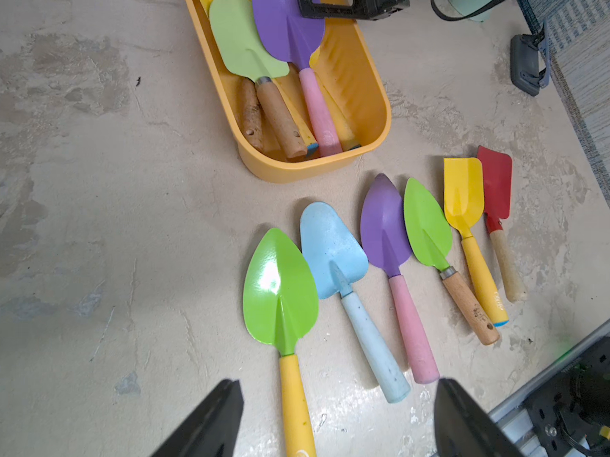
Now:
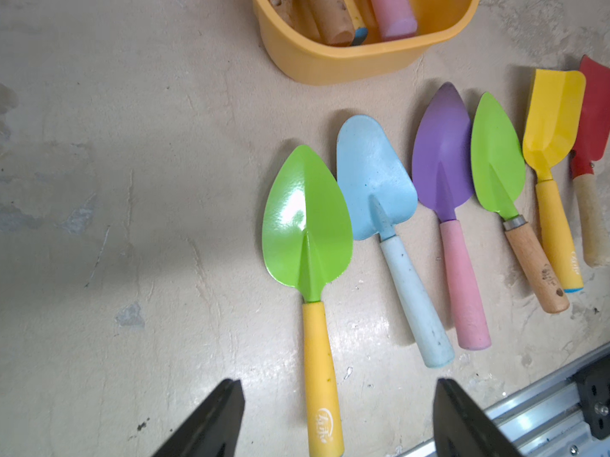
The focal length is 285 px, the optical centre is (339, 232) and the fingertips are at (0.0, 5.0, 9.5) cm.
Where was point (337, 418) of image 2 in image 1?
out of view
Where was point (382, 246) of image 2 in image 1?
[342, 302]
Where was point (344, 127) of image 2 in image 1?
[305, 211]
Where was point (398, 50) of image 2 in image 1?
[339, 159]
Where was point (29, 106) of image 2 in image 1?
[56, 216]
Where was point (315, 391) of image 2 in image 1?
[293, 435]
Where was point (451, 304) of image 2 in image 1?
[405, 346]
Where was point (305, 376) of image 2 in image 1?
[284, 425]
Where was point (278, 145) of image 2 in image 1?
[254, 229]
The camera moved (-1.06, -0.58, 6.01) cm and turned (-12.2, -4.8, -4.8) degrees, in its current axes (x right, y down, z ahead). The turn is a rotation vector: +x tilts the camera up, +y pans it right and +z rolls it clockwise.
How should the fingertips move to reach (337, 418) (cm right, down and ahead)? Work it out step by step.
Match in image 1: out of view, so can't triangulate
Depth: about 20.7 cm
Right of the camera: about -0.2 cm
Down from the camera: about 12.7 cm
Offset = (right, down, depth) - fingertips = (-0.2, 12.7, 20.7) - (0.0, 5.0, 9.5) = (-0.2, 7.7, 11.2) cm
Between the fingers? no
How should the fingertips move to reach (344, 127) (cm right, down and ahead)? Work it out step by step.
Match in image 1: (305, 211)
Lens distortion: small, but non-square pixels can throw off triangulation
Depth: about 22.0 cm
Right of the camera: about 0.4 cm
Down from the camera: about -7.6 cm
Offset = (right, down, depth) - fingertips = (0.4, -7.6, 22.0) - (0.0, 5.0, 9.5) = (0.4, -12.6, 12.5) cm
Between the fingers? no
